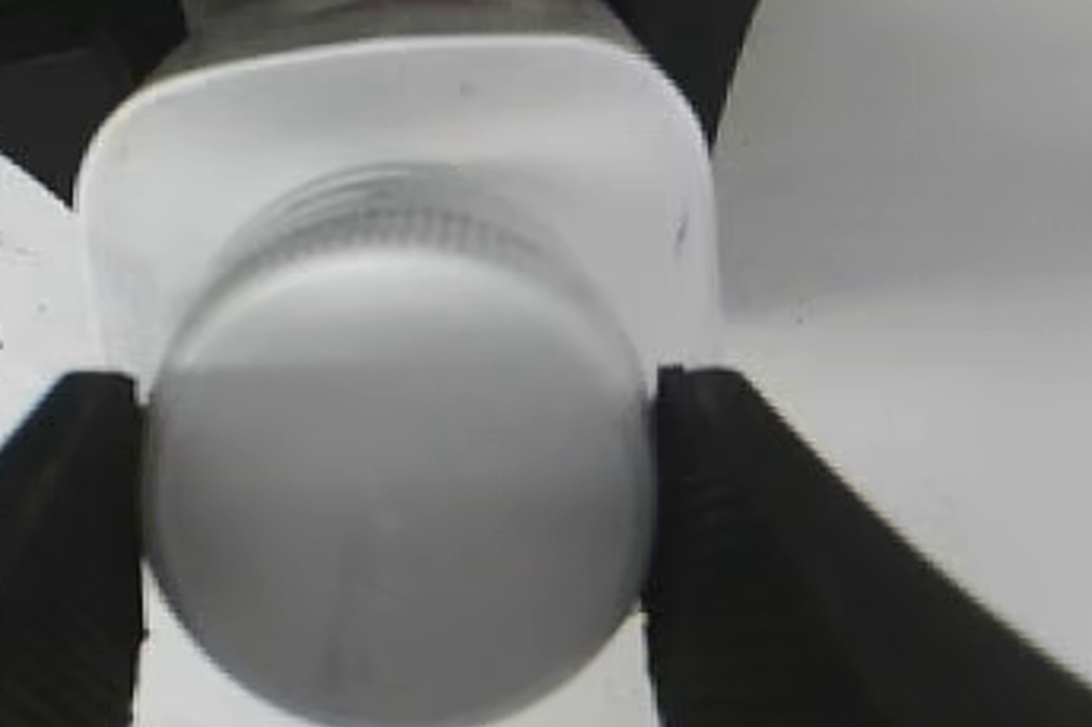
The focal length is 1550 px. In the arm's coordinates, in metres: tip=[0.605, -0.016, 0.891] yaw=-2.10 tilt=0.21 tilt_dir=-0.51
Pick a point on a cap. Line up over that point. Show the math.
Cap: pixel (395, 525)
Where the gripper would land: (401, 491)
Error right in the picture ≈ -0.001 m
Error up in the picture ≈ 0.004 m
Picture right, in the arm's axes = (cos(yaw), sin(yaw)) = (cos(-2.10), sin(-2.10)) = (-0.505, -0.863)
Picture up, in the arm's axes = (-sin(yaw), cos(yaw)) = (0.863, -0.505)
Move = error right × picture right + error up × picture up = -0.001 × (-0.505, -0.863) + 0.004 × (0.863, -0.505) = (0.004, -0.001) m
New position = tip + move = (0.605, -0.016) + (0.004, -0.001) = (0.609, -0.017) m
Length of the move = √(0.004² + (-0.001)²) = 0.004 m
Lined up before the move (within 0.02 m)? 0.004 < 0.02, so yes
